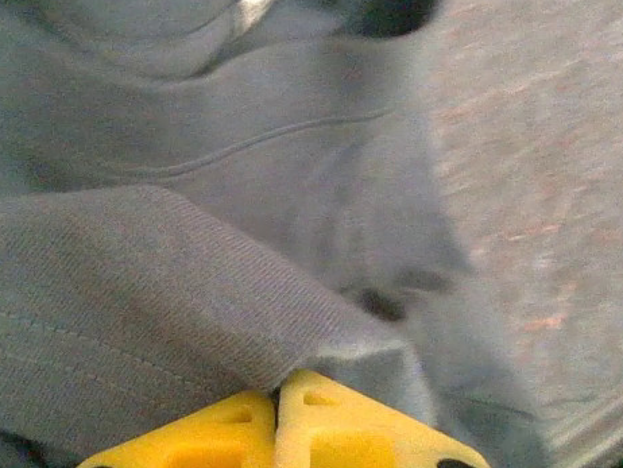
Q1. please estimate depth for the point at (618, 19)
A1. 0.409 metres

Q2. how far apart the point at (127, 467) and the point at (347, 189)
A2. 0.123 metres

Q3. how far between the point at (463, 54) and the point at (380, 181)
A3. 0.158 metres

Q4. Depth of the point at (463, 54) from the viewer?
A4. 0.300 metres

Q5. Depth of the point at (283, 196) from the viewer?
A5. 0.163 metres

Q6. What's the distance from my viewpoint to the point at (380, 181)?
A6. 0.182 metres

